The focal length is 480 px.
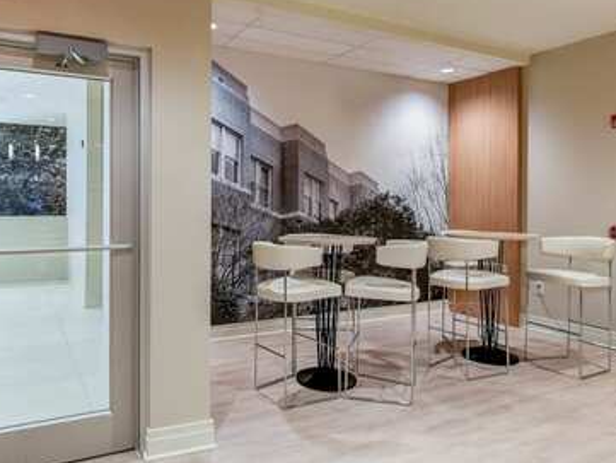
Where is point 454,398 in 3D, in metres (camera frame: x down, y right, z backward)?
(1.16, 0.98, -3.69)

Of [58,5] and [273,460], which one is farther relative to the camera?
[273,460]

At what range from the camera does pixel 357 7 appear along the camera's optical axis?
427cm

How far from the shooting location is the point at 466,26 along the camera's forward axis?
191 inches

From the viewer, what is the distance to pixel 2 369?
2.29 metres

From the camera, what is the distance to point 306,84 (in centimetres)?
520

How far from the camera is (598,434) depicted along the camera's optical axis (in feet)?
10.7

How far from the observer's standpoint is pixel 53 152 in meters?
2.34

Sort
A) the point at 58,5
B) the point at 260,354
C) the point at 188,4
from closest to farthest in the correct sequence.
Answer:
the point at 58,5 < the point at 188,4 < the point at 260,354

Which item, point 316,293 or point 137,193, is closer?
point 137,193

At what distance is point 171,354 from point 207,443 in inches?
21.4

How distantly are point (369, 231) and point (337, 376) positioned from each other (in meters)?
2.31

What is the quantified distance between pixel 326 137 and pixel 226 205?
1.48m

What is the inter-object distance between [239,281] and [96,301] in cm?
236

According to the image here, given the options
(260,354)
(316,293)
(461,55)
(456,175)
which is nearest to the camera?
(316,293)

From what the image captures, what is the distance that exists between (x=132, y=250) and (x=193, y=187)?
0.49m

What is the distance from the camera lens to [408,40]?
4767 mm

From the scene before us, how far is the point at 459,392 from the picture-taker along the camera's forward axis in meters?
3.83

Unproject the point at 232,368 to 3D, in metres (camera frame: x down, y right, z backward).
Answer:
(1.12, -0.65, -4.02)

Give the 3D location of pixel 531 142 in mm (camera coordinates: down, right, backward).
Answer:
(-1016, 2425, -5791)

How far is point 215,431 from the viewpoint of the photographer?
2903mm

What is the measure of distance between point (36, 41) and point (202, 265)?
4.71 feet

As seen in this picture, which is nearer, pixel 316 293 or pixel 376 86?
pixel 316 293
